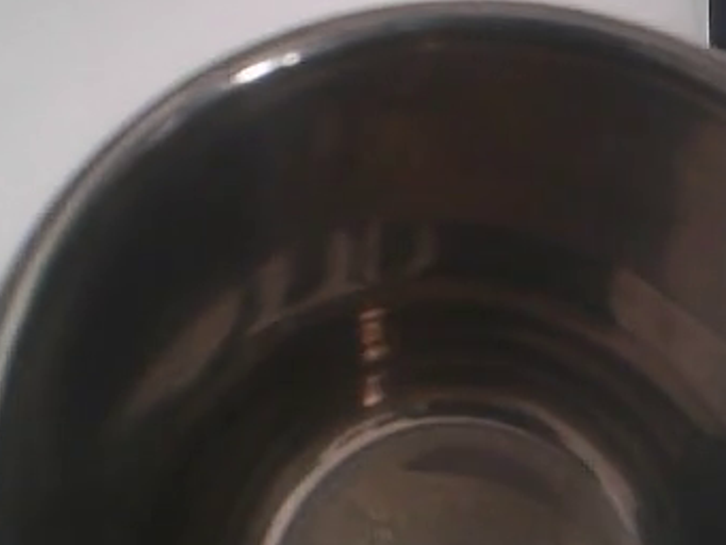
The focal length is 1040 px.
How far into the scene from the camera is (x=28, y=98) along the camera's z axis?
76.8 centimetres

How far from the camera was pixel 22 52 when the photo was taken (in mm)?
758

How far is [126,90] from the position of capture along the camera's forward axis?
79.1 centimetres

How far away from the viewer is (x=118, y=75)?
2.582ft

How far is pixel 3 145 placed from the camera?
0.768 m
